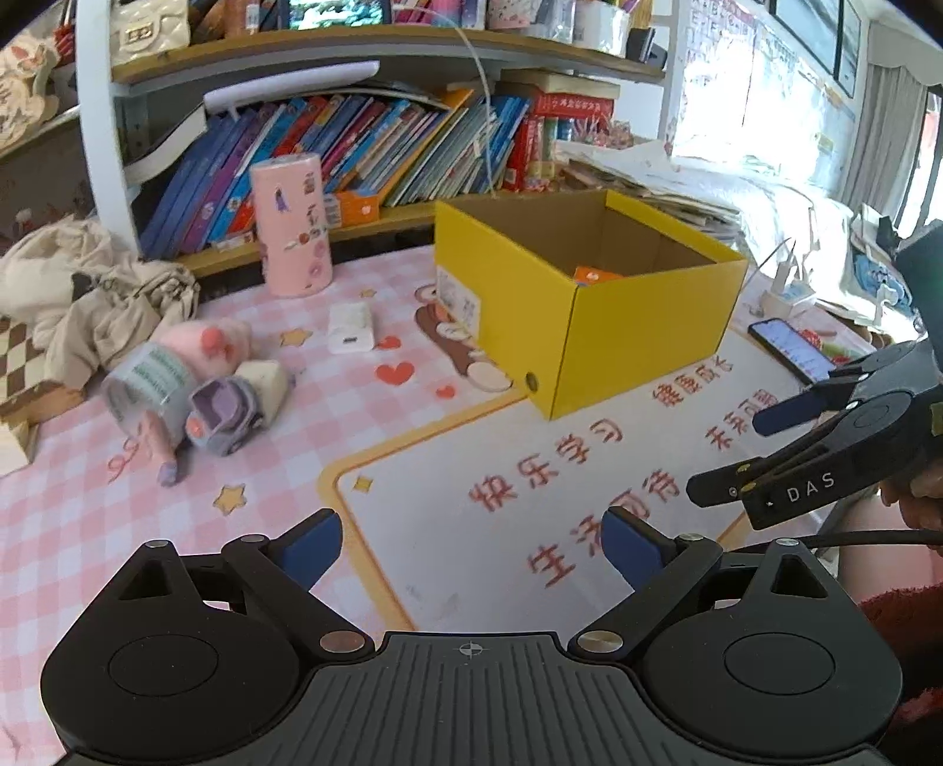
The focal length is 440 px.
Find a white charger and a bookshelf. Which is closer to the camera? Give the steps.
White charger: pixel (350, 328), depth ≈ 39.3 cm
Bookshelf: pixel (353, 147), depth ≈ 54.6 cm
Depths: 39.3 < 54.6
Answer: white charger
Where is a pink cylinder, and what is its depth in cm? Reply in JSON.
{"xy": [290, 227], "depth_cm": 43.1}
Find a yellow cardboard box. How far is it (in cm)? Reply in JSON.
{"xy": [642, 336], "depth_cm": 33.9}
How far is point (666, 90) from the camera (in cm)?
64.8
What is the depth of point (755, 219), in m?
1.19
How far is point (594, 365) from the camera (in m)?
0.33
